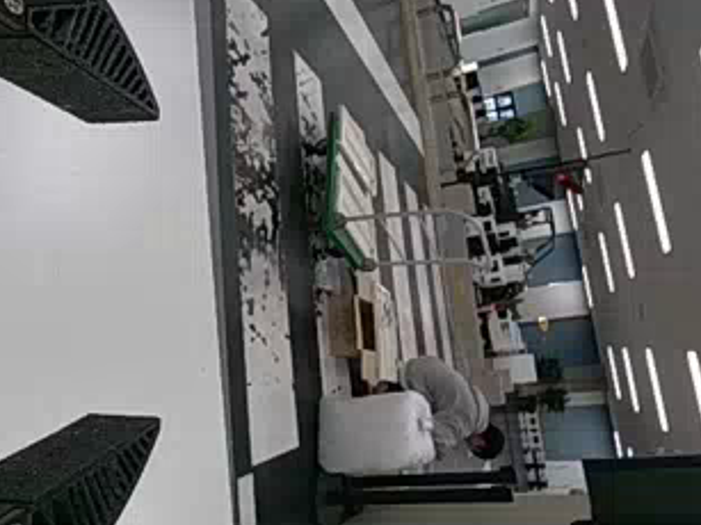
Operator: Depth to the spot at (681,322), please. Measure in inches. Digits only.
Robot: 233.8
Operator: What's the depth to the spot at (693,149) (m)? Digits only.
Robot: 4.668
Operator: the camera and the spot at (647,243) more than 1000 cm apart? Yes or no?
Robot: No
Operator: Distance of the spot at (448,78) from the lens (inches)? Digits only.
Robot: 290.0
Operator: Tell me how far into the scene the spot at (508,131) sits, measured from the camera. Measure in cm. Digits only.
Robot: 1237.0
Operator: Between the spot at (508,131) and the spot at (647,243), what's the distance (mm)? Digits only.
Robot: 6300
